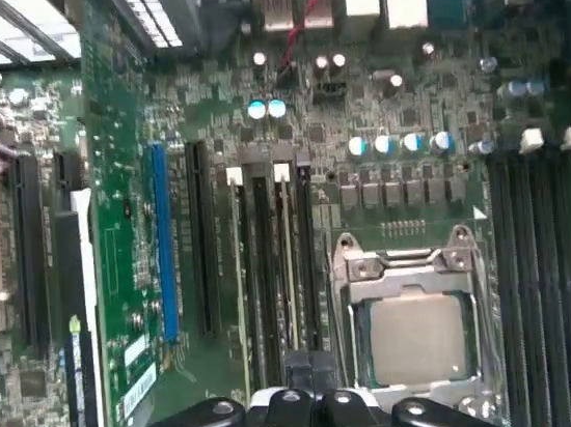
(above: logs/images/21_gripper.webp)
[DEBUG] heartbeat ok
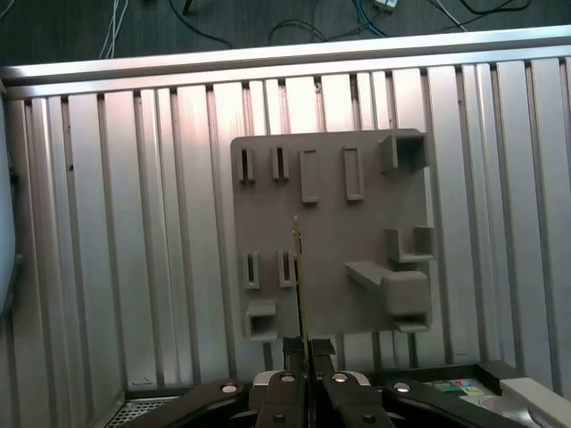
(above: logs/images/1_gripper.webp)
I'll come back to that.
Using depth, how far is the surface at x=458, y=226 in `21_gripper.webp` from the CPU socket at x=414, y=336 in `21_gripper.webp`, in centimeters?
Roughly 5.7 centimeters.
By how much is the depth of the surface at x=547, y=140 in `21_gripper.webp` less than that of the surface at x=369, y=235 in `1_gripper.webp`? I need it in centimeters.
19.4 centimeters.
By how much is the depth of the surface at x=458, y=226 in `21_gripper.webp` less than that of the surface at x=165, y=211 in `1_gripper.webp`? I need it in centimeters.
18.6 centimeters.
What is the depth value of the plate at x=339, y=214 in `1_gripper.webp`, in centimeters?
Roughly 37.9 centimeters.
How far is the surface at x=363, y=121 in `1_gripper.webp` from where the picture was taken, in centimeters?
Roughly 38.9 centimeters.
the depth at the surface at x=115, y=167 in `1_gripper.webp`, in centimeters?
Roughly 38.3 centimeters.
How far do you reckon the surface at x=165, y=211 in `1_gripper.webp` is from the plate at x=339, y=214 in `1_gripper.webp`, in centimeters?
Roughly 18.8 centimeters.
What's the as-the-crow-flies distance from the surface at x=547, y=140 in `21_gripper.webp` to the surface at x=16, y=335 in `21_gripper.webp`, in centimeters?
Roughly 26.4 centimeters.
